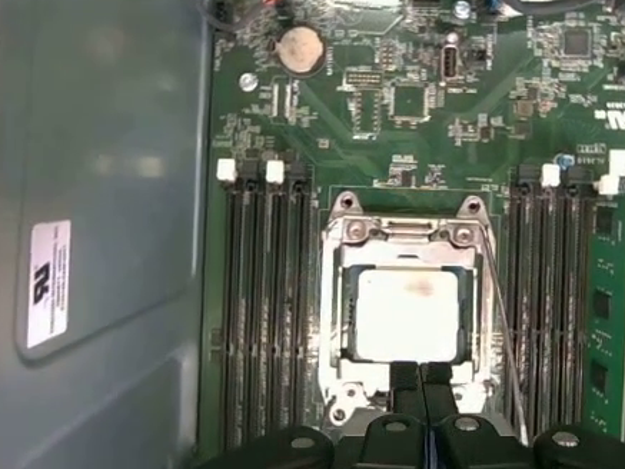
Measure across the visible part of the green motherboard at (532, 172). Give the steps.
Real span: about 17.7 cm
Edge pixels: (519, 420), (541, 19)
Apparent span = sqrt((541 - 519)^2 + (420 - 19)^2) = 402 px
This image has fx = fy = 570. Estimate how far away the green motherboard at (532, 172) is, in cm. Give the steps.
Depth = focal length * real span / apparent span = 570 * 17.7 / 402 = 25.1 cm
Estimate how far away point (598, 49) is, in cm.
25.2
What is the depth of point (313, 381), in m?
0.25
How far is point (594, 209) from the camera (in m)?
0.24
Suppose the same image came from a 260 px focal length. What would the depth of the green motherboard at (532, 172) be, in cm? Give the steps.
Depth = focal length * real span / apparent span = 260 * 17.7 / 402 = 11.4 cm
